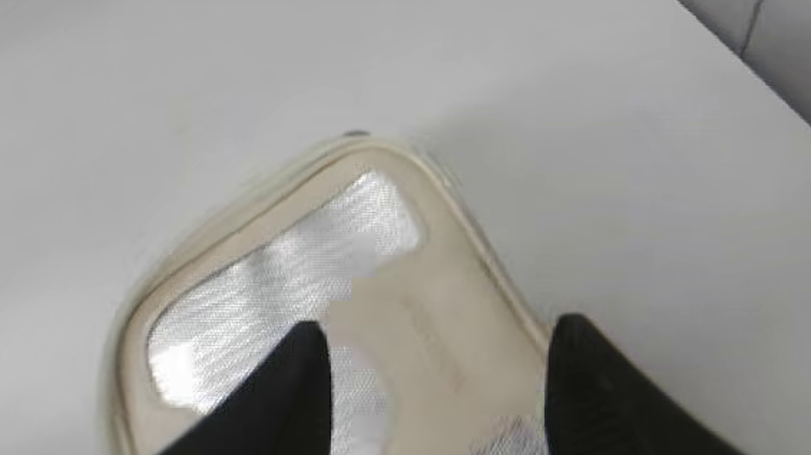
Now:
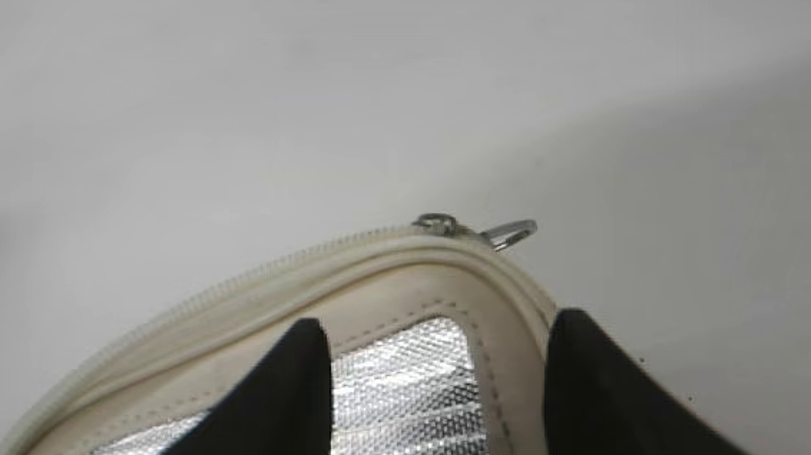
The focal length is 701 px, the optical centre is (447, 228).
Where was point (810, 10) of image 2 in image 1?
[507, 41]
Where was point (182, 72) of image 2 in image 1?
[87, 142]
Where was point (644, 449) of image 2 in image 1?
on the gripper
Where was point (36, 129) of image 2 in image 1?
out of view
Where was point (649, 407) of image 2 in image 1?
on the gripper
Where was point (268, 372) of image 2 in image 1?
on the gripper
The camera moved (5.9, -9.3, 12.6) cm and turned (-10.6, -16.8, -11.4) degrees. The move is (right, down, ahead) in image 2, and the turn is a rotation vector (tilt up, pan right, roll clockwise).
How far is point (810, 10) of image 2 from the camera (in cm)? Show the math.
Same point in image 1: (507, 41)
Lens distortion: small
With the camera's turn undone = (507, 41) rotated by (10.6, 16.8, 11.4) degrees = (795, -89)
Shift in y = -89 − 10 = -99 px
Pixels from centre = -89 − 228 = -317 px
Depth = (focal length × move down − pixels from centre × move ahead) / shift = (701 × (-9.3) − (-317) × 12.6) / (-99) = (-6519.3 − (-3994.2)) / (-99) = -2525.1 / (-99) = 25.5 cm
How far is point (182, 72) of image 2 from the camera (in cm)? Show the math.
Same point in image 1: (87, 142)
Lens distortion: small
With the camera's turn undone = (87, 142) rotated by (10.6, 16.8, 11.4) degrees = (342, -27)
Shift in x = 342 − 182 = 160 px
Pixels from centre = 342 − 447 = -105 px
Depth = (focal length × move right − pixels from centre × move ahead) / shift = (701 × 5.9 − (-105) × 12.6) / 160 = (4135.9 − (-1323)) / 160 = 5458.9 / 160 = 34.1 cm
